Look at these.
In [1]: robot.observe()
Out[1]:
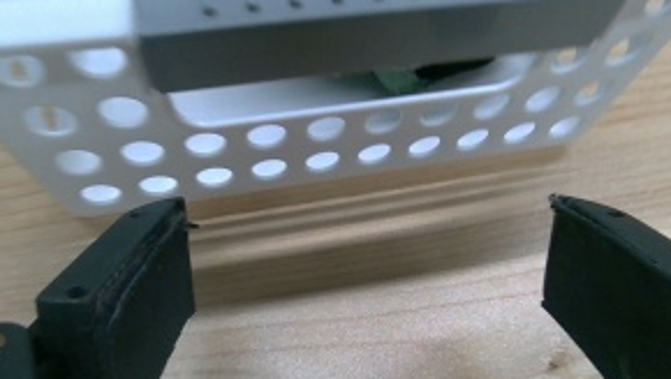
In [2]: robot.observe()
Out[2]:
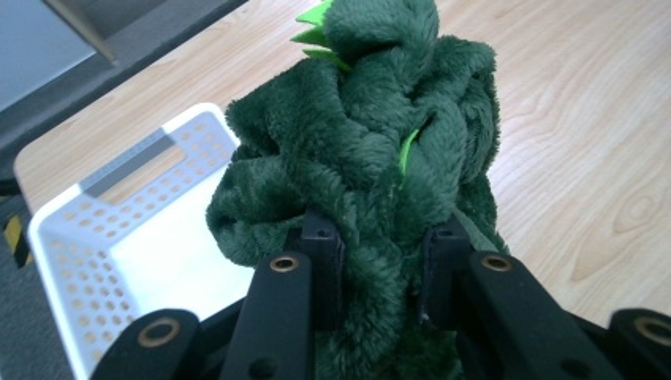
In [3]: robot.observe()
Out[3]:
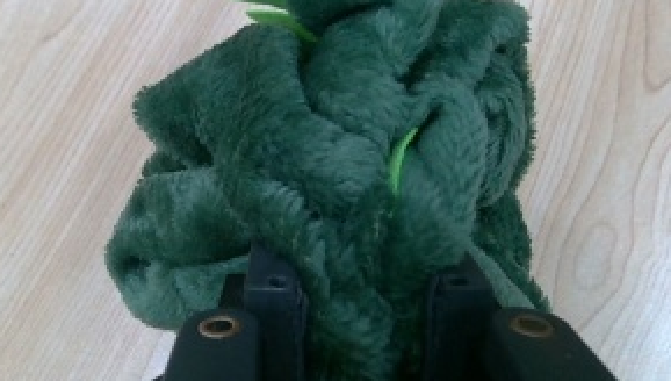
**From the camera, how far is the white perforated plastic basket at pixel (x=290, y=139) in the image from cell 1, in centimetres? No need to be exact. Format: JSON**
{"answer_cm": 12}

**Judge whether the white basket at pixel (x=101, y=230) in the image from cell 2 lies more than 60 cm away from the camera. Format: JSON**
{"answer": false}

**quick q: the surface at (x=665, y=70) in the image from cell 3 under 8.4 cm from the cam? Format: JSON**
{"answer": false}

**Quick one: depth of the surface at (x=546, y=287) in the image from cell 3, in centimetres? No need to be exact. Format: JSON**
{"answer_cm": 18}

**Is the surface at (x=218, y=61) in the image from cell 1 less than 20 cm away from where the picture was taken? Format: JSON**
{"answer": true}

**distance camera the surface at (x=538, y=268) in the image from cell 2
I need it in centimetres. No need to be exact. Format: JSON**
{"answer_cm": 27}

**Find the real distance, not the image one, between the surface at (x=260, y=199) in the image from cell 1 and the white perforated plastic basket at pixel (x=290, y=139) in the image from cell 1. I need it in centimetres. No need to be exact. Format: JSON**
{"answer_cm": 3}

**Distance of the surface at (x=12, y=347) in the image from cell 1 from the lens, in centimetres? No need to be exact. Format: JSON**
{"answer_cm": 6}

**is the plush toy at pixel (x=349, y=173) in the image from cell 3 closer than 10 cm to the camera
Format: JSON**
{"answer": true}

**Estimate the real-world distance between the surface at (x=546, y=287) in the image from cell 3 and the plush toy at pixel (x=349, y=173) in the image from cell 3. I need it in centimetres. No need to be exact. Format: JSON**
{"answer_cm": 13}

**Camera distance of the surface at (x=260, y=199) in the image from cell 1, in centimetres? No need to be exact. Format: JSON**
{"answer_cm": 15}

